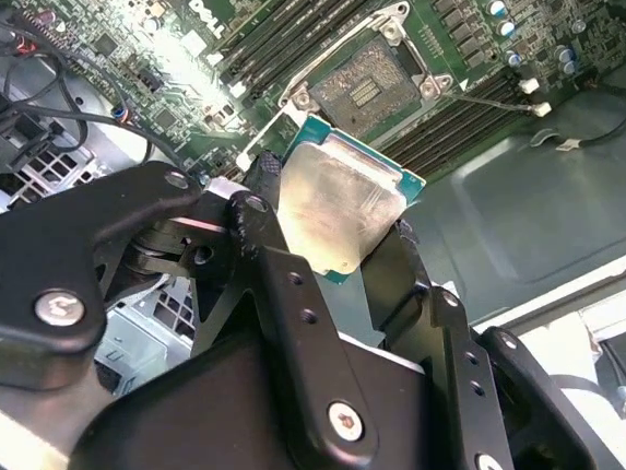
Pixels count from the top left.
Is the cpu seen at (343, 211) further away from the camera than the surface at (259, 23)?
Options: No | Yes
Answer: No
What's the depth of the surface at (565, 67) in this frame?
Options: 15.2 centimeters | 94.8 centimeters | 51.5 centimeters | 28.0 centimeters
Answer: 28.0 centimeters
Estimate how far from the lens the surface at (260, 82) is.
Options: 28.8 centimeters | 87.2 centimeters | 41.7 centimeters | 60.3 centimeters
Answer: 28.8 centimeters
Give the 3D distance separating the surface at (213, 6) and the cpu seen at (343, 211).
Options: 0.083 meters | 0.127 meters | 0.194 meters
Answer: 0.194 meters
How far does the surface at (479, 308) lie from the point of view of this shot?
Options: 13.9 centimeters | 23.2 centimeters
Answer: 23.2 centimeters
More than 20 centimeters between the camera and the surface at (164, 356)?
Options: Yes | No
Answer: Yes
